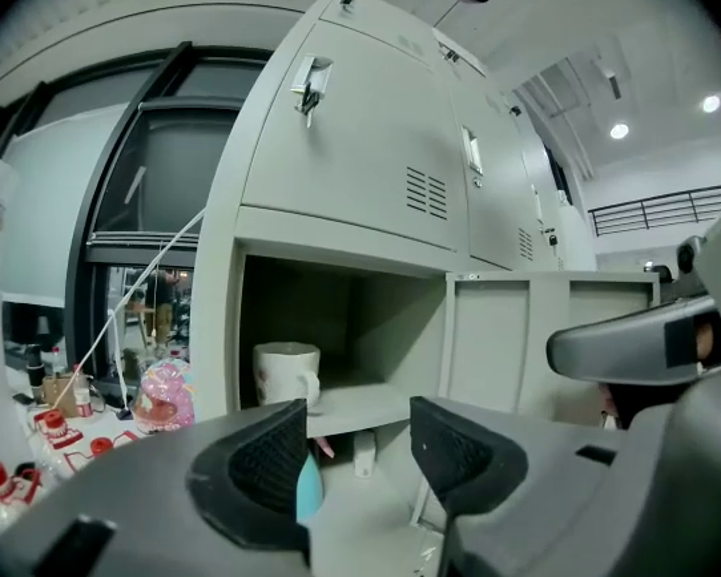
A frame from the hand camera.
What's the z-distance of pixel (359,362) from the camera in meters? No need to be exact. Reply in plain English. Pixel (359,362) sits about 0.49 m away.
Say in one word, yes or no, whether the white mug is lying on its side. No
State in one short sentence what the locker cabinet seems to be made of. The locker cabinet seems to be made of painted metal.
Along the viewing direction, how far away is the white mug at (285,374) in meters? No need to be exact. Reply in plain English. Approximately 0.23 m.
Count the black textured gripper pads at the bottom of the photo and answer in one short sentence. There are two black textured gripper pads.
